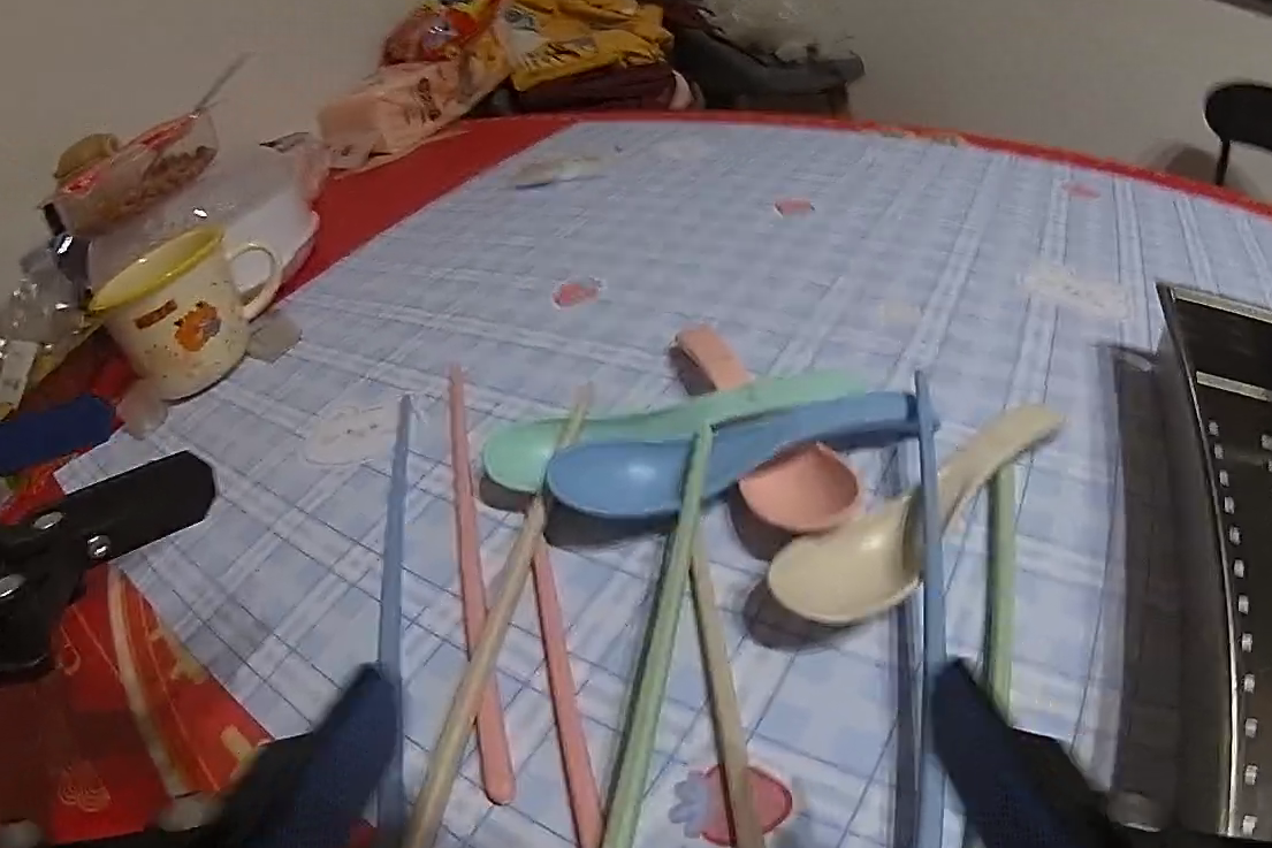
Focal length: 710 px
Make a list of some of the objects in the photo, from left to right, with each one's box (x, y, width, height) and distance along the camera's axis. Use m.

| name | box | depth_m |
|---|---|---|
| yellow white mug | [89, 228, 192, 172] | 0.340 |
| pink chopstick | [449, 366, 67, 438] | 0.181 |
| green spoon | [482, 370, 384, 122] | 0.256 |
| blue spoon | [547, 391, 369, 129] | 0.240 |
| beige spoon | [675, 326, 186, 209] | 0.230 |
| beige spoon | [767, 405, 297, 221] | 0.203 |

